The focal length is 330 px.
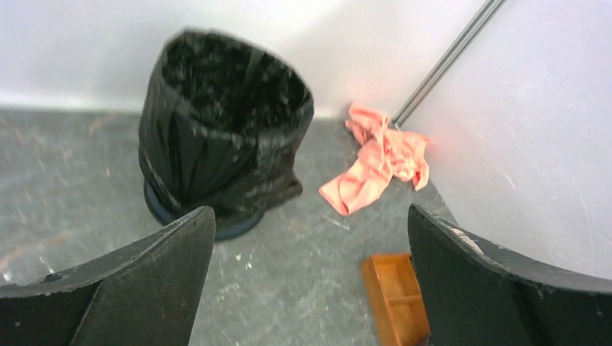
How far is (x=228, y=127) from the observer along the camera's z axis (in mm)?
613

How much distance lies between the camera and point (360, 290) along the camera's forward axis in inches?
25.48

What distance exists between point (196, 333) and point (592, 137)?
0.817 meters

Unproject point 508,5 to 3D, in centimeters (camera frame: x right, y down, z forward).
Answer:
(48.5, -40.0, 77.7)

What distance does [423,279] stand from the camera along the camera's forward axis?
0.126m

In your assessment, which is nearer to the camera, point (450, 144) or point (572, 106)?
point (572, 106)

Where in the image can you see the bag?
[213,124]

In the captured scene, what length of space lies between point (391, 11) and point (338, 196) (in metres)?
0.436

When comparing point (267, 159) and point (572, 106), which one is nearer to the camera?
point (267, 159)

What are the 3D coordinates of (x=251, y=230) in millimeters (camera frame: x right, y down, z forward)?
(-103, 109, 635)

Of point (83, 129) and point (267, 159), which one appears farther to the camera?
point (83, 129)

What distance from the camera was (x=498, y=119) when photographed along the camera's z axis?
2.675 ft

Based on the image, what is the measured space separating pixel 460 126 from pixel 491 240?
31.4 cm

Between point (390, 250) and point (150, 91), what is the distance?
56.6 cm

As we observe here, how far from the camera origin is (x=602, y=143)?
637mm

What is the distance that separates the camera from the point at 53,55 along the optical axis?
0.583 m

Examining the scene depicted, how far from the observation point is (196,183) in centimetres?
44.6

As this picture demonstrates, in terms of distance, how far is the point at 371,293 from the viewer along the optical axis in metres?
0.639
